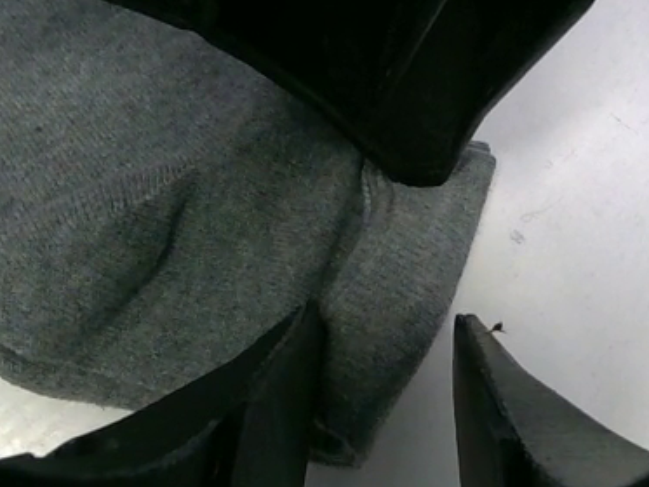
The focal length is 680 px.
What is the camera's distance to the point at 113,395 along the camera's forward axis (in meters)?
0.151

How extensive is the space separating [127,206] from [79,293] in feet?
0.069

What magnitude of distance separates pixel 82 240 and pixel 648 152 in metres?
0.155

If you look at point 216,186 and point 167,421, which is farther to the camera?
point 216,186

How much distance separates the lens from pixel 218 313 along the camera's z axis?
0.155 m

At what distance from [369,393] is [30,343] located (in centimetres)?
7.0

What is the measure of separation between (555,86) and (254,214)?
9.9 cm

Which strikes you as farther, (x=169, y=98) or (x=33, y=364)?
(x=169, y=98)

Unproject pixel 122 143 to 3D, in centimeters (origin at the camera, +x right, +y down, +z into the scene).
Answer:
(-4.7, -2.3, 16.6)

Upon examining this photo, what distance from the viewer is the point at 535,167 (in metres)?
0.185

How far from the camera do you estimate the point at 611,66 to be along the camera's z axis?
0.659 ft

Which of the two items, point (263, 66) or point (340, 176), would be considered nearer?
point (263, 66)

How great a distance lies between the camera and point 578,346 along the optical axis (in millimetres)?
171

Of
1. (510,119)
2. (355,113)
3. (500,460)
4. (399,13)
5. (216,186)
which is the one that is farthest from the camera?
(510,119)

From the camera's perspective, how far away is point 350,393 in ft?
0.495

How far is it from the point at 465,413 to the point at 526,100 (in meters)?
0.109

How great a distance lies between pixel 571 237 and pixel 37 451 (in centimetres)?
13.8

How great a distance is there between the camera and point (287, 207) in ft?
0.532

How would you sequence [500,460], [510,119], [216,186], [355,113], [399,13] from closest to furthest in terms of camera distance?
[500,460] → [399,13] → [355,113] → [216,186] → [510,119]

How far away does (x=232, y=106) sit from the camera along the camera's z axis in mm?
173

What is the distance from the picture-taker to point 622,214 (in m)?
0.185

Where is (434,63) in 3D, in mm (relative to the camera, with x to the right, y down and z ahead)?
(20, -33, 125)

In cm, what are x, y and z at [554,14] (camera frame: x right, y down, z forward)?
(3.8, -3.8, 10.9)
